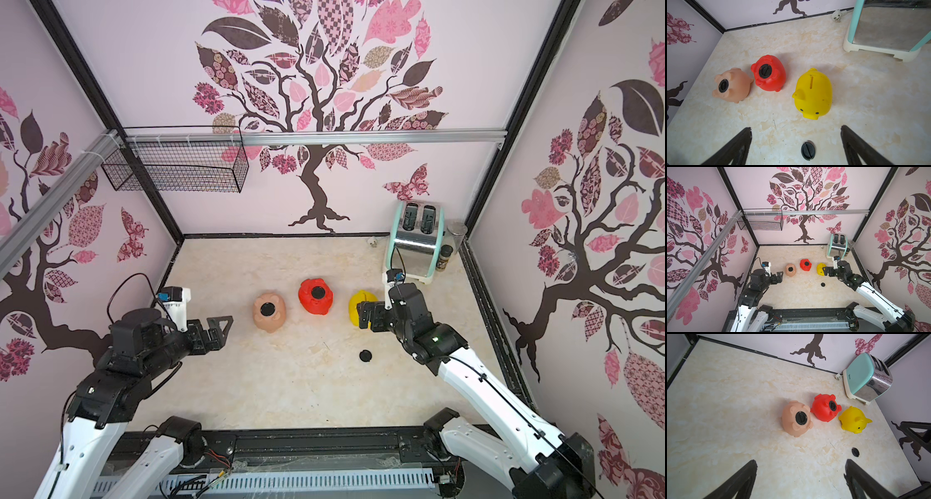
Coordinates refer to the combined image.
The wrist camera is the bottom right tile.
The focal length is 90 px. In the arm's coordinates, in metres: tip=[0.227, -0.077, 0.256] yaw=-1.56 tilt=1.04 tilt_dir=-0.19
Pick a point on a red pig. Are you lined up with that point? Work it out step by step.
Red pig: at (824, 408)
Spot straight below the gripper: (775, 469)
Offset right in the image ≈ 0.156 m
Offset up in the image ≈ 0.198 m
Image right, in the arm's axes = (cos(yaw), sin(yaw)) = (cos(-1.56), sin(-1.56)) = (0.011, -1.000)
Image up, in the arm's axes = (-sin(yaw), cos(yaw)) = (1.000, 0.011)
Move = offset right × image right + offset up × image up = 0.156 × (0.011, -1.000) + 0.198 × (1.000, 0.011) = (0.200, -0.154) m
New position = tip + move = (0.227, -0.077) + (0.200, -0.154) = (0.427, -0.231) m
Length of the move = √(0.200² + (-0.154)²) = 0.252 m
Lined up (within 0.02 m)? 0.252 ≥ 0.02, so no
